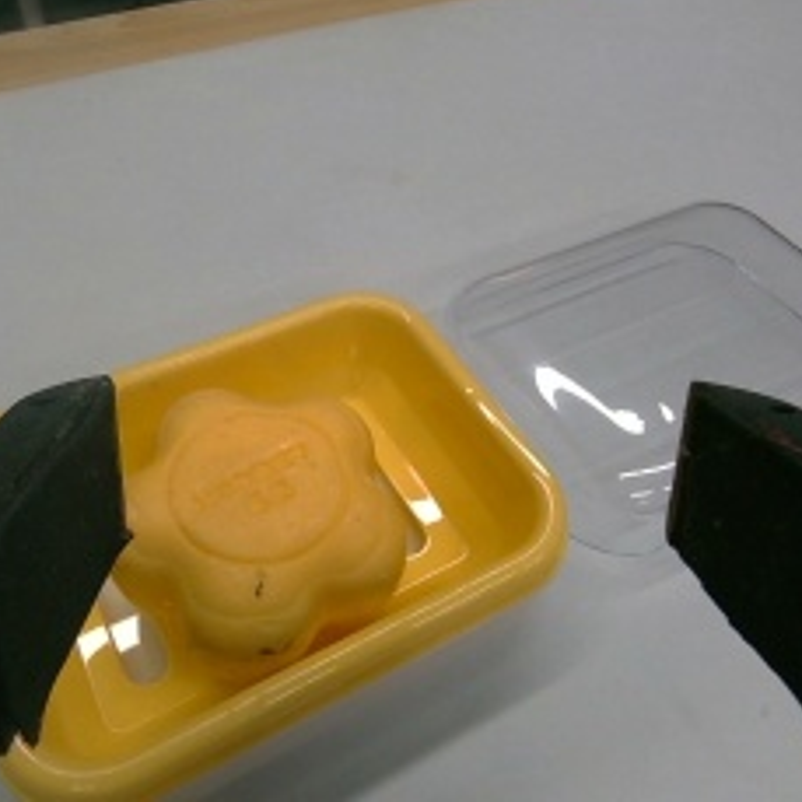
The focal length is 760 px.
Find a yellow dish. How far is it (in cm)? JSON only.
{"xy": [148, 751], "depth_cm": 13.5}
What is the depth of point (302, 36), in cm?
36.9
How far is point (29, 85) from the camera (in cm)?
32.9
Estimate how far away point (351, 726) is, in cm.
17.4
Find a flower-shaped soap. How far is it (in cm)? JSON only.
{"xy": [264, 562], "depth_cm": 14.8}
